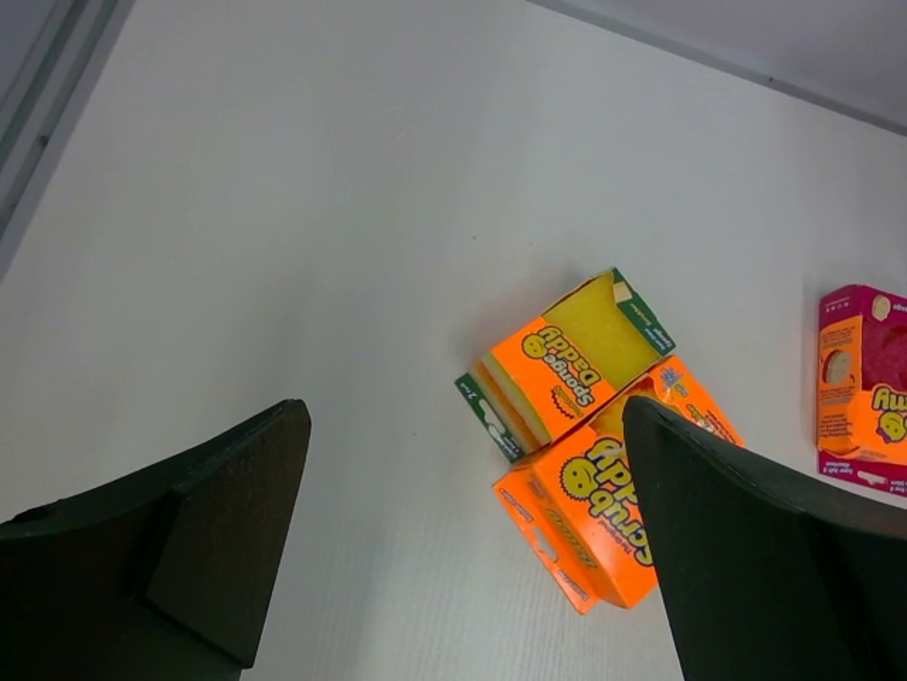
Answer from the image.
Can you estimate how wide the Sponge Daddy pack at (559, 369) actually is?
around 6.9 centimetres
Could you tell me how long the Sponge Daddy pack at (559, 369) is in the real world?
around 13.8 centimetres
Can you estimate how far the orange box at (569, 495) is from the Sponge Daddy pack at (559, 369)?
around 7.7 centimetres
